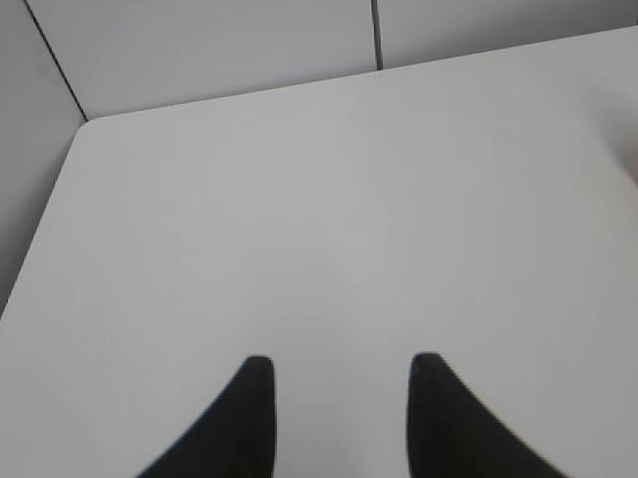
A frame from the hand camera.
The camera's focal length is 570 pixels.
[request] what is distance of the surface at <347, 114> to the camera
[reply] About 0.652 m.
[request] Between the surface at <23, 467> and the surface at <130, 292>, what's the distance?
[reply] About 0.155 m.
[request] Let me know the depth of the surface at <297, 359>.
[reply] About 0.427 m.
[request] Is the surface at <263, 245> or is the surface at <229, 476> the farther one from the camera?
[reply] The surface at <263, 245>.
[request] What's the depth to the surface at <130, 292>?
[reply] About 0.501 m.
[request] Give me the direct distance from the surface at <347, 114> to the surface at <263, 245>.
[reply] About 0.216 m.
